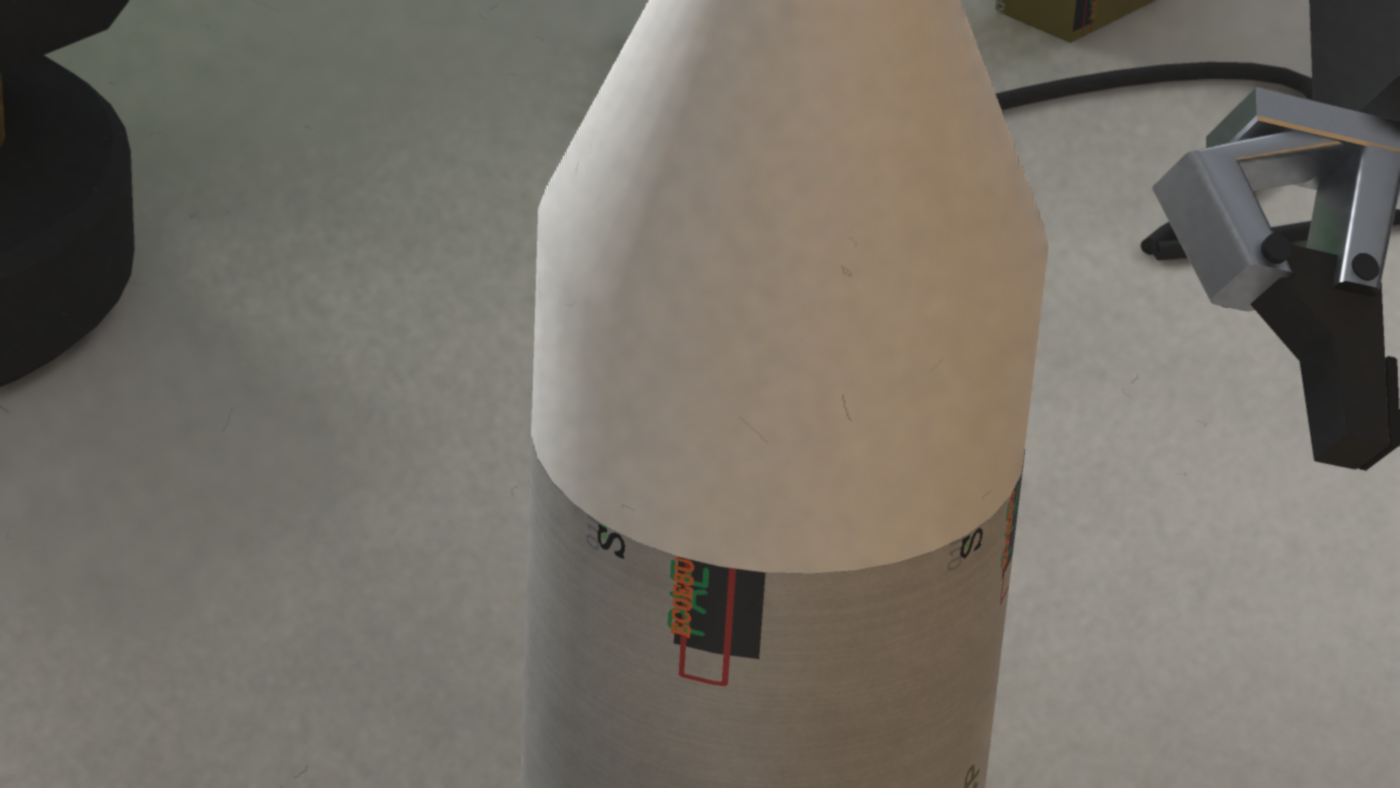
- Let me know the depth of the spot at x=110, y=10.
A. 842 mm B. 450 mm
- A
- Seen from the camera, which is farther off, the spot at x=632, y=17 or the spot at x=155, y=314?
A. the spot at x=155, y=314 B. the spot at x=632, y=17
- B
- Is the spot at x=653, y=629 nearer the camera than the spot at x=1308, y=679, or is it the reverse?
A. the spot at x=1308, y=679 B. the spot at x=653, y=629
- B
